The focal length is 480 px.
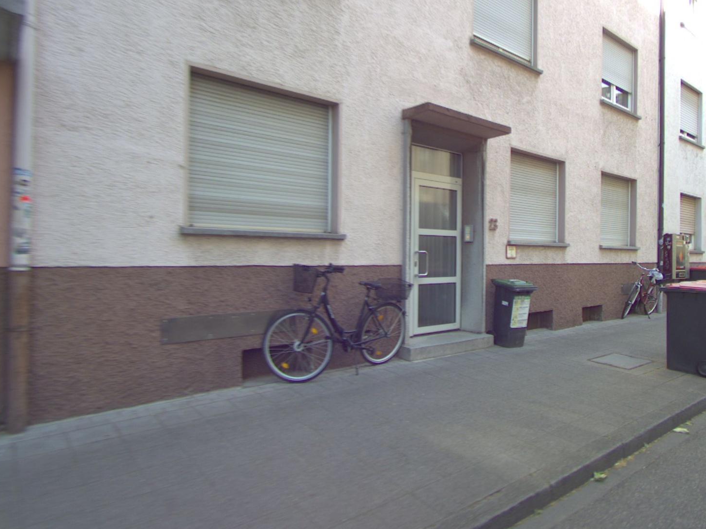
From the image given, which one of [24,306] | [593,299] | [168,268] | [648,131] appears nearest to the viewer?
[24,306]

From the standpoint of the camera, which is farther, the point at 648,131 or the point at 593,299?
the point at 648,131

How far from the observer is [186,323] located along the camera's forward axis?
439 centimetres

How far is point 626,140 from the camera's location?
9.45 m

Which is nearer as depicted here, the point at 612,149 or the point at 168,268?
the point at 168,268

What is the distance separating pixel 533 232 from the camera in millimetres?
7802

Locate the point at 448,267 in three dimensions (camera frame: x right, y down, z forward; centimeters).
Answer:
(146, 4, 723)

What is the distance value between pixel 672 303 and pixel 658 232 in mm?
5706

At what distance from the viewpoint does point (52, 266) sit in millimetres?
3840

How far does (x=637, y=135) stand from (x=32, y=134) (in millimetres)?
10434

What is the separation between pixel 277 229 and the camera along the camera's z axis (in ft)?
16.0

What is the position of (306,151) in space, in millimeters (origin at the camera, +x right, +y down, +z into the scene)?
(-507, -1190, 5284)

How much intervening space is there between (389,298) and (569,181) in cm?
469

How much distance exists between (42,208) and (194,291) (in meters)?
1.30

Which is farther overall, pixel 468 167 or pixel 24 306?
pixel 468 167

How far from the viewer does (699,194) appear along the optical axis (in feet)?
40.3

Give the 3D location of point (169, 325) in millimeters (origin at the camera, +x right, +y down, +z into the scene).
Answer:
(-1588, 505, 4328)

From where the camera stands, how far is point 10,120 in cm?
367

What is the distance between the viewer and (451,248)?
717cm

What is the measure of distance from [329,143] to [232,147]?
1.15m

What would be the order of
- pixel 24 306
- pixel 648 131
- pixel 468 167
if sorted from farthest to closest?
pixel 648 131, pixel 468 167, pixel 24 306

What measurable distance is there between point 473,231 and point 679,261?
683 cm

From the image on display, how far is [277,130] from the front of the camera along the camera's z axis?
5.09 m
